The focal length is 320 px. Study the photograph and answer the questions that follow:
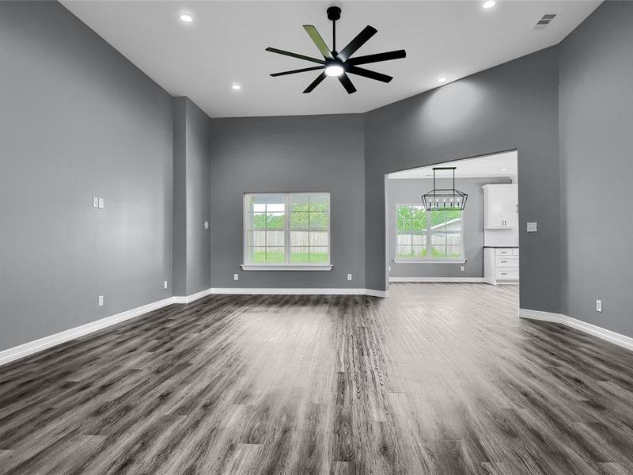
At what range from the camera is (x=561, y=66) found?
397 cm

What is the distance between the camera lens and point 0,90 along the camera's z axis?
2686 mm

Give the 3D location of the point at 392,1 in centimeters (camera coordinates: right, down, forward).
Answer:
(75, -235, 323)

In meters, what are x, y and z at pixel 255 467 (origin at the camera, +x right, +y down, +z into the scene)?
(-0.26, 0.98, 1.38)

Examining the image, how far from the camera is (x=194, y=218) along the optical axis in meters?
5.69

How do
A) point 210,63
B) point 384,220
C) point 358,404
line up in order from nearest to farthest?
1. point 358,404
2. point 210,63
3. point 384,220

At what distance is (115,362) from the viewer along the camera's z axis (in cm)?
267

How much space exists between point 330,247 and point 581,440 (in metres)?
4.88

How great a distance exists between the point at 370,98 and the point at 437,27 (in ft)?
6.37

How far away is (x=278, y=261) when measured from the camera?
643cm

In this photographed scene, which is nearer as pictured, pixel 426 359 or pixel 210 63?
pixel 426 359

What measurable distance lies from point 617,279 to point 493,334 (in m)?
1.26

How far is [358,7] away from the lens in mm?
3305

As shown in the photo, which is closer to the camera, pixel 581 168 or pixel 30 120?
pixel 30 120

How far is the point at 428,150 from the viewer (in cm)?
530

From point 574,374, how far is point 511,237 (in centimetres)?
710

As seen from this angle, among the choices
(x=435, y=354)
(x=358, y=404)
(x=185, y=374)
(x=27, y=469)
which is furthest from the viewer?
(x=435, y=354)

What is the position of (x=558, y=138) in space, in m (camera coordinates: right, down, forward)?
(3.01, -1.24, 4.02)

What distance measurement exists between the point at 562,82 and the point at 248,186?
16.6ft

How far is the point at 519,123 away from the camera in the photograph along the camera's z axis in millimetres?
4326

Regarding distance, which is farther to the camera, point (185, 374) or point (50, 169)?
point (50, 169)

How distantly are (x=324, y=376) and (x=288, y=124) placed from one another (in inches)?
202

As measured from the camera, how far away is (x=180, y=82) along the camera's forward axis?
16.2 ft
